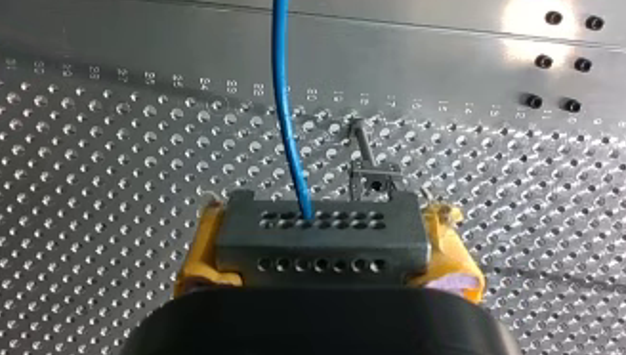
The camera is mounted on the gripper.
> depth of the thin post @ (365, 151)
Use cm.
The thin post @ (365, 151) sits about 43.8 centimetres away.
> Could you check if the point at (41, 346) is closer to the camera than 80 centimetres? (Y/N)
Y
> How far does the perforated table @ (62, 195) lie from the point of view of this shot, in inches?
It's about 19.2 inches away.
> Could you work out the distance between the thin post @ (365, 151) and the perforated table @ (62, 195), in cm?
It's about 25.8 centimetres.
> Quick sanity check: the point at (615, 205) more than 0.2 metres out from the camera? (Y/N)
Y
